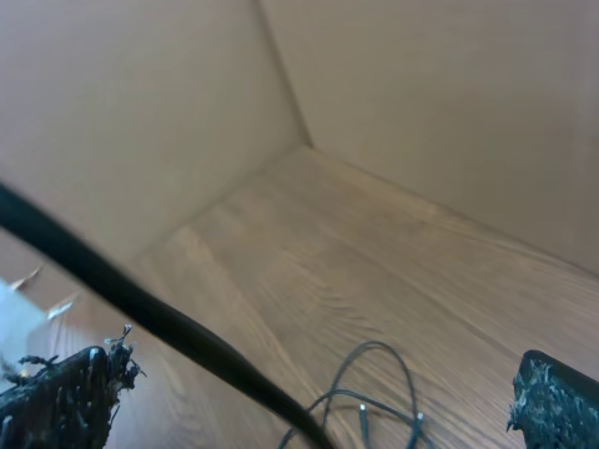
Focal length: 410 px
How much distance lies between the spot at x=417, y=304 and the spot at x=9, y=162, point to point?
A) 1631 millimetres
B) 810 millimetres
B
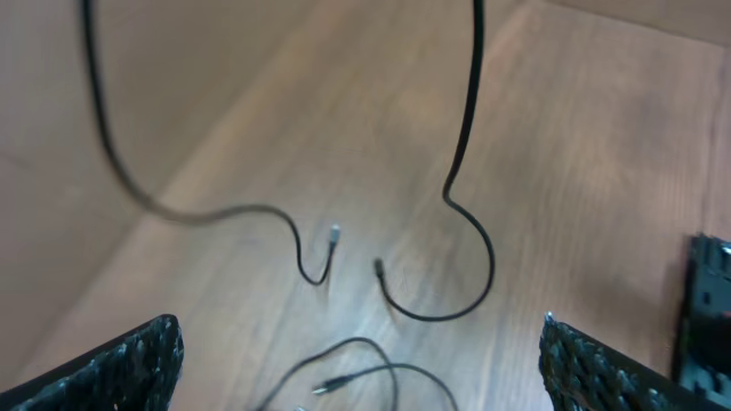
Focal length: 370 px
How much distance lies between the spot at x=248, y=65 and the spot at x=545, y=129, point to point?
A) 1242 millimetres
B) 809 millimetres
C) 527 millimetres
C
